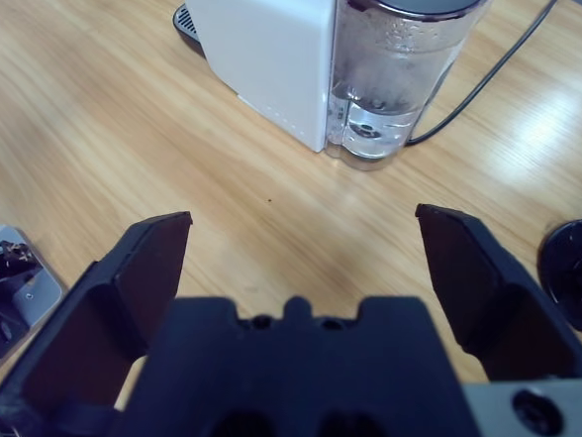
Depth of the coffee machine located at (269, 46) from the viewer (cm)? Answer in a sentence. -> The camera is 24.1cm from the coffee machine located at (269, 46).
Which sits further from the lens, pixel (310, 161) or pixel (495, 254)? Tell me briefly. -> Pixel (310, 161), I'd say.
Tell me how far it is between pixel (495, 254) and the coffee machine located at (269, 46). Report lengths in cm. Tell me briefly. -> Straight line: 23.1cm.
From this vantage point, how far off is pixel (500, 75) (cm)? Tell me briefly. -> Maybe 34.5cm.
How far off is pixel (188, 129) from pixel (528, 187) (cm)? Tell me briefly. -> Straight line: 36.8cm.
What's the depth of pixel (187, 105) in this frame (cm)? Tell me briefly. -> Roughly 35.6cm from the viewpoint.
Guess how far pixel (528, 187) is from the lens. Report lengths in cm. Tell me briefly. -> Estimated at 29.3cm.
